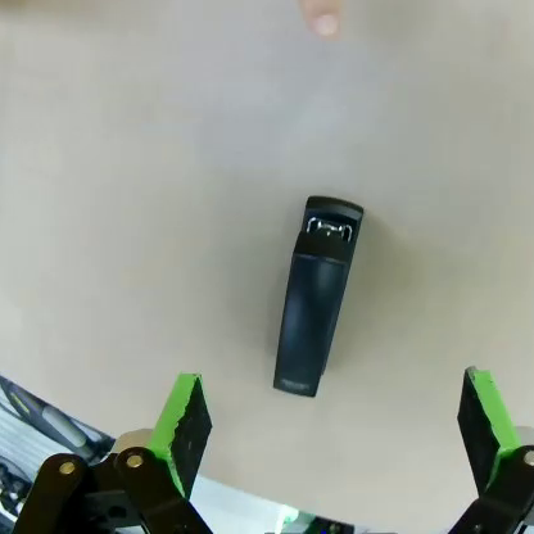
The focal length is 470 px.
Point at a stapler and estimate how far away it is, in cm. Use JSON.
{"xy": [316, 295], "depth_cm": 22.6}
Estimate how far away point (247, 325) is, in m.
0.304
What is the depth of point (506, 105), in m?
0.234
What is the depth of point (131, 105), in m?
0.258
